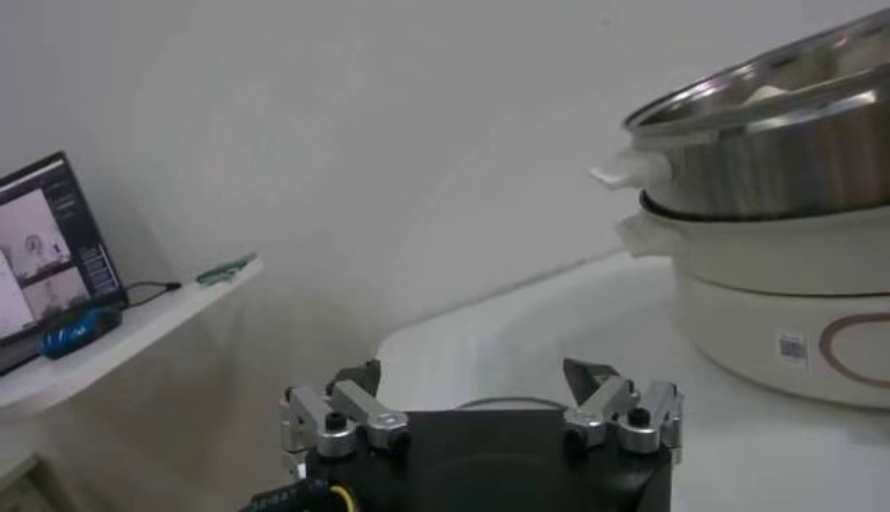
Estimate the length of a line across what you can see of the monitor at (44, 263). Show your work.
True size ≈ 22.9 cm
Endpoints: (15, 172), (61, 315)
Size in pixels = √((61 - 15)² + (315 - 172)²) = 150 px
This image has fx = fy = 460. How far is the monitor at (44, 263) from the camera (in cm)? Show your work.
Distance from the camera = focal length · true size / size in pixels = 460 · 22.9 / 150 = 70.2 cm
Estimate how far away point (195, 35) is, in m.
0.68
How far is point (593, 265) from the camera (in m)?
0.71
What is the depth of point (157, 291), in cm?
77.0
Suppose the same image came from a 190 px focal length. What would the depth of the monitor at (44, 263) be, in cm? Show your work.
Distance from the camera = focal length · true size / size in pixels = 190 · 22.9 / 150 = 29.0 cm
